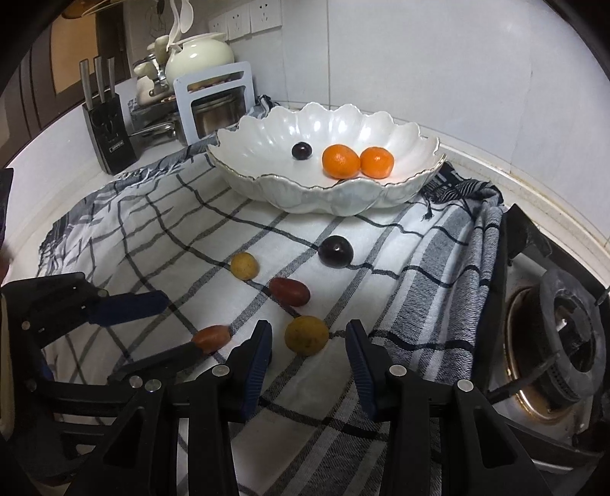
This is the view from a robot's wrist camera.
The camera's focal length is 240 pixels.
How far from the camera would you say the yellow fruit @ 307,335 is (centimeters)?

14.0 centimeters

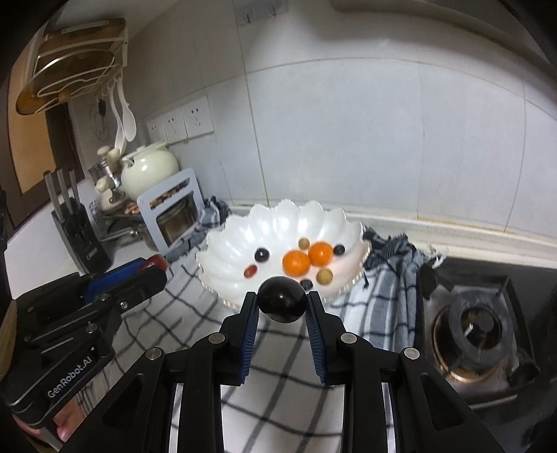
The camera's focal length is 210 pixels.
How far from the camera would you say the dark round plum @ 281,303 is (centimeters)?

10.9 centimeters

